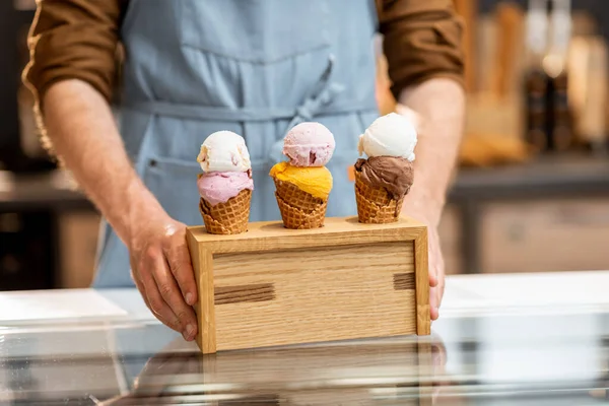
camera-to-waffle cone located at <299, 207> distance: 5.1 ft
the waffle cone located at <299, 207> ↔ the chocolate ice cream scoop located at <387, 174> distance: 0.4 ft
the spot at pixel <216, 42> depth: 6.6 ft
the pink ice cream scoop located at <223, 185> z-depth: 5.0 ft
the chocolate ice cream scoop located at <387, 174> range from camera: 5.2 ft
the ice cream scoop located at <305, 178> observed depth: 5.2 ft
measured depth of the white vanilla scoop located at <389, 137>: 5.2 ft
